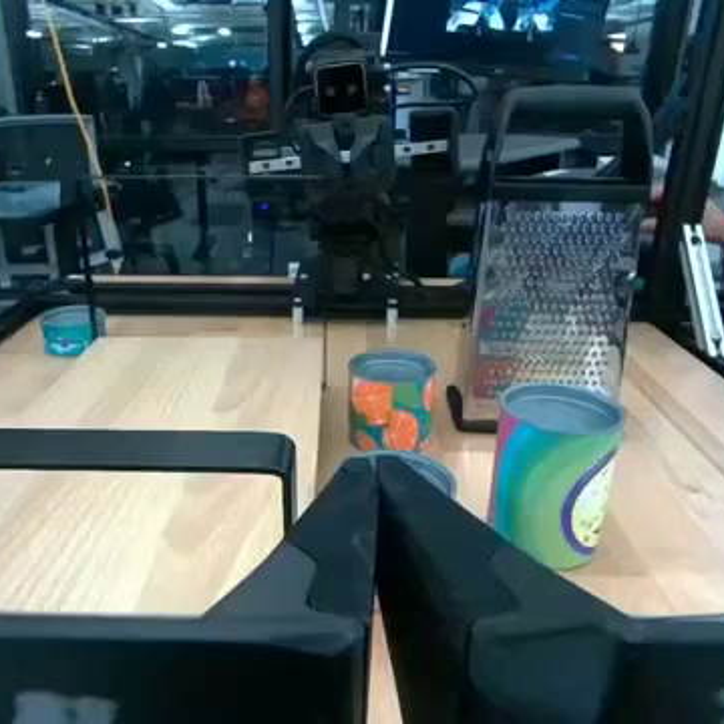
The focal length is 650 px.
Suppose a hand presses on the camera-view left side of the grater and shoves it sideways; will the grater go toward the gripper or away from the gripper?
Away from the gripper.
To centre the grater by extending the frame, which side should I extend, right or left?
Right.
